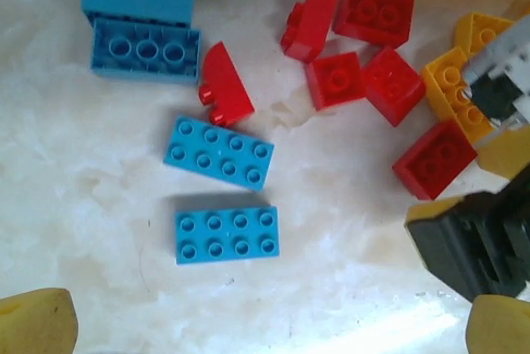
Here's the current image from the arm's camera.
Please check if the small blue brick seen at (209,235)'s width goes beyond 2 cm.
yes

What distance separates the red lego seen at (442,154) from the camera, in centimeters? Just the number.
29.6

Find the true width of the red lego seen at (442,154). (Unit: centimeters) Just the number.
3.6

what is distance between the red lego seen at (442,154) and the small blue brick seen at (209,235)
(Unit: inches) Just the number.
6.6

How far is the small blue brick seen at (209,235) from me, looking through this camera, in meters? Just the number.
0.262

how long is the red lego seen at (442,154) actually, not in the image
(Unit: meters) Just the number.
0.054

